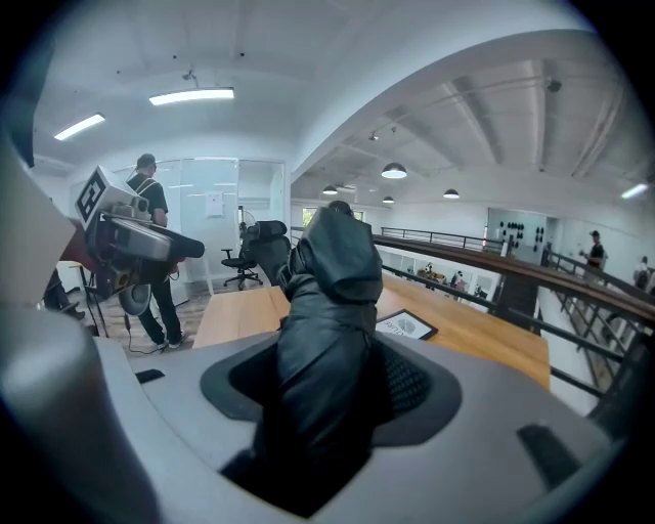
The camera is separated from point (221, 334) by 0.4 metres.
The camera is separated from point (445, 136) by 2.7 metres.
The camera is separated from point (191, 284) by 2.4 metres.
